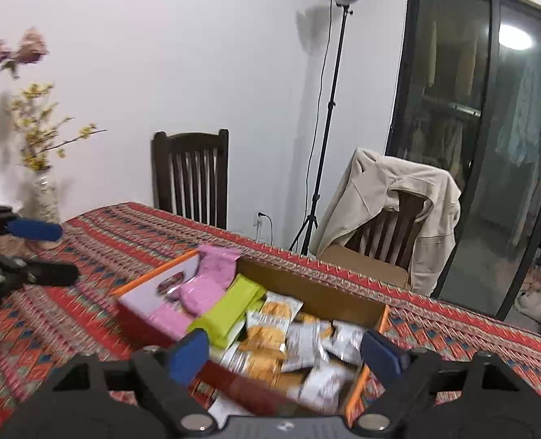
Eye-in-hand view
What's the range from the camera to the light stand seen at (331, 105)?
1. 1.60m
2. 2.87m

1

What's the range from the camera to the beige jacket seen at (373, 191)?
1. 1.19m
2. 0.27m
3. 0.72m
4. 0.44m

1

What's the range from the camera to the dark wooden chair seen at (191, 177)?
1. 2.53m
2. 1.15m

2

